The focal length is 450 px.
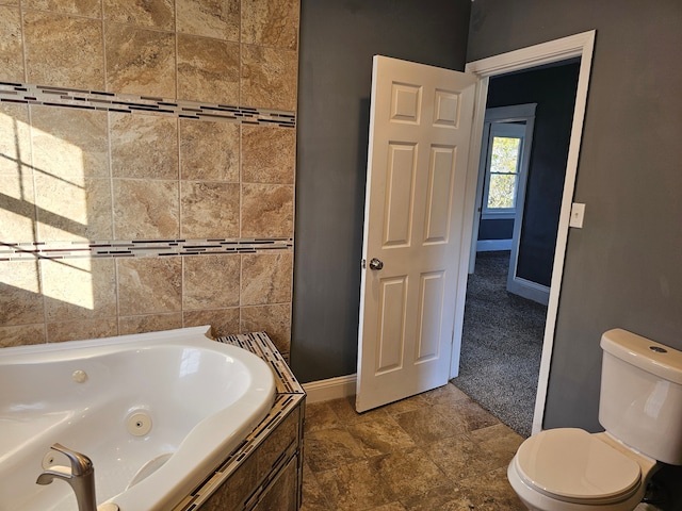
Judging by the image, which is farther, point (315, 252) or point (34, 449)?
point (315, 252)

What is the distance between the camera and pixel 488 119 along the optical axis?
5.73 metres

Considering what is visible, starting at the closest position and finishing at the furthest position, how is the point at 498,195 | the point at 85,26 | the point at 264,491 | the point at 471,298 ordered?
the point at 264,491 → the point at 85,26 → the point at 471,298 → the point at 498,195

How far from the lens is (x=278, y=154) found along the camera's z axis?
7.39ft

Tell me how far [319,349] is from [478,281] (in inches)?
140

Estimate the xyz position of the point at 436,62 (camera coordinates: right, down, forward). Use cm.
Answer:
(55, -112, 258)

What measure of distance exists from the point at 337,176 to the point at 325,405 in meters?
1.33

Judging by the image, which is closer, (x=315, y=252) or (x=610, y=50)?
(x=610, y=50)

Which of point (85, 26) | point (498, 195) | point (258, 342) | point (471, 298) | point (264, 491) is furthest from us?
point (498, 195)

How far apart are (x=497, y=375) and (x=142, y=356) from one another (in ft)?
7.41

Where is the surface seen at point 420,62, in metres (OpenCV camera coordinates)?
(0.45, -1.10, 2.53)

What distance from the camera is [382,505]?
1873 mm

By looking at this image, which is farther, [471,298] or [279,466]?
[471,298]

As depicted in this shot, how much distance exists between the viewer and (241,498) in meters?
1.41

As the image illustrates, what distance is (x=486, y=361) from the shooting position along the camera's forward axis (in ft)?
10.8

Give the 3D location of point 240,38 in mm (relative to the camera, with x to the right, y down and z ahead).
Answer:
(-471, -1015, 2094)

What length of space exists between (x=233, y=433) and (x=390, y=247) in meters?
1.32

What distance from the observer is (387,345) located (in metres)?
2.56

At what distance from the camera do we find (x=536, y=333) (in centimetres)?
387

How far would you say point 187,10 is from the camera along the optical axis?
198 centimetres

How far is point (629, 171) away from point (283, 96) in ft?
5.17

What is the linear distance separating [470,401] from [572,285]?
1026 millimetres

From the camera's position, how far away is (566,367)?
2.14m
